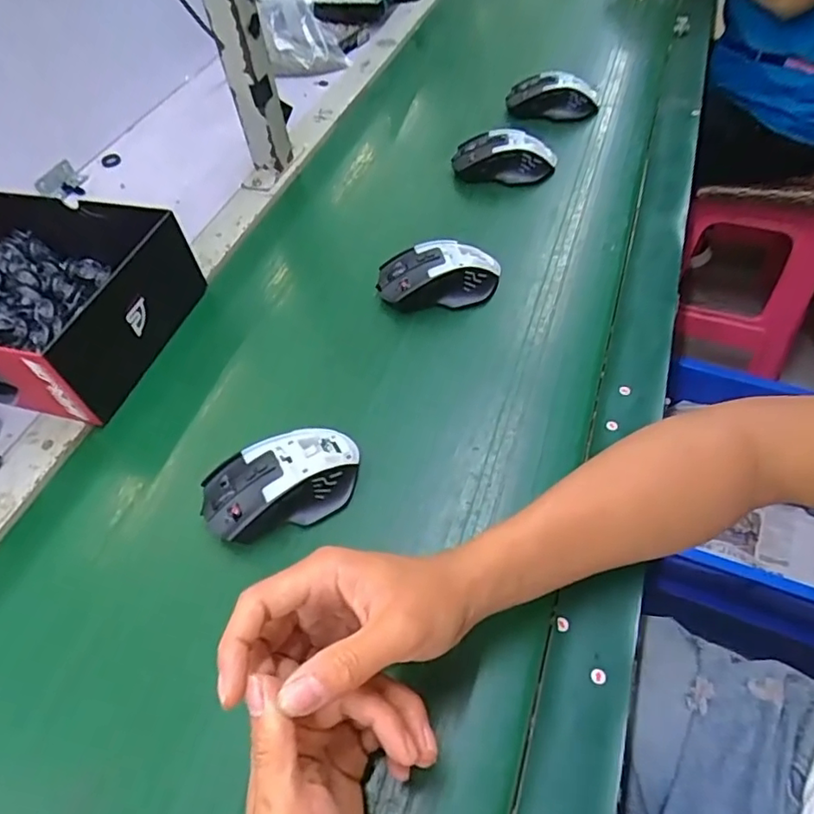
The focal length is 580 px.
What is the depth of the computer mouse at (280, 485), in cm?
42.4
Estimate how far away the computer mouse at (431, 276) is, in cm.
54.3
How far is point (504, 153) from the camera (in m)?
0.64
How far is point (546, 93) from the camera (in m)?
0.71
